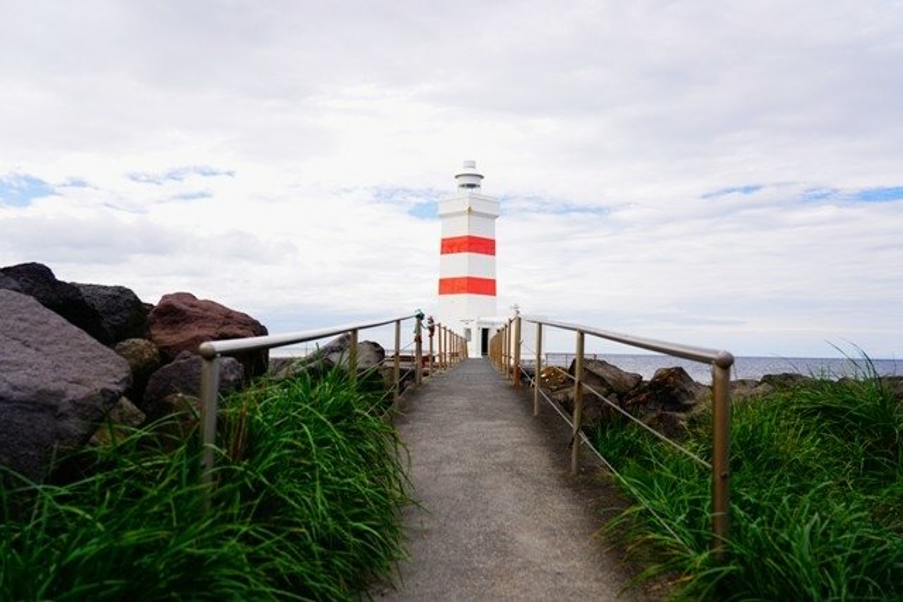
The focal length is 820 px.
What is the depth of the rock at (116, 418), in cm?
415.2
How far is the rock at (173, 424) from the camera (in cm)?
402.9
